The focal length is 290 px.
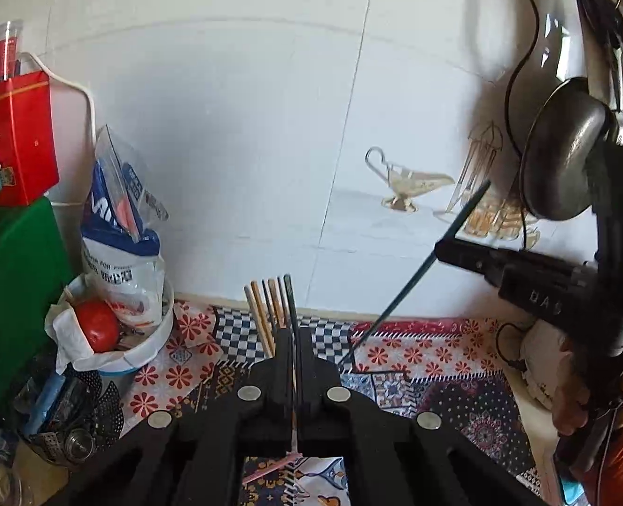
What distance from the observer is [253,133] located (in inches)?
12.63

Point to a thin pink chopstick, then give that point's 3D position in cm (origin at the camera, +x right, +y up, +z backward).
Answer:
(269, 469), at (-5.1, -28.3, -29.8)

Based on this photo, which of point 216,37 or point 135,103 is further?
point 135,103

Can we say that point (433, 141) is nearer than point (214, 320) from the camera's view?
Yes

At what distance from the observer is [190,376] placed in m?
0.39

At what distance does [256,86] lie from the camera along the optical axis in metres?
0.29

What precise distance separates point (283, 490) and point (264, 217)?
1.218 feet

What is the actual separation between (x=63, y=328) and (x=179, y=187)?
246mm

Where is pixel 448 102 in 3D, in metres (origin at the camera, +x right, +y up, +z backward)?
(0.172, 0.188, -0.296)

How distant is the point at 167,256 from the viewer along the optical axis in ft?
1.38

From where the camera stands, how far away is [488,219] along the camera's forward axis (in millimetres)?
396

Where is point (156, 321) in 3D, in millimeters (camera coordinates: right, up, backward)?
(-204, -89, -334)

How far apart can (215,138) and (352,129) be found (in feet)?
0.54

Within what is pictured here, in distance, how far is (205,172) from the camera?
1.136ft

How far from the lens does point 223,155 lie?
1.098 ft

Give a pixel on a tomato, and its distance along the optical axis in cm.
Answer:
[100,328], 28.7 cm

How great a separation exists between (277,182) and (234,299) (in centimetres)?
22.6

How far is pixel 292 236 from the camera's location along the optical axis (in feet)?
1.34

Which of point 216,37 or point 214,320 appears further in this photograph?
point 214,320

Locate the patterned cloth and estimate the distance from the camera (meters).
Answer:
(427, 361), 0.491 meters
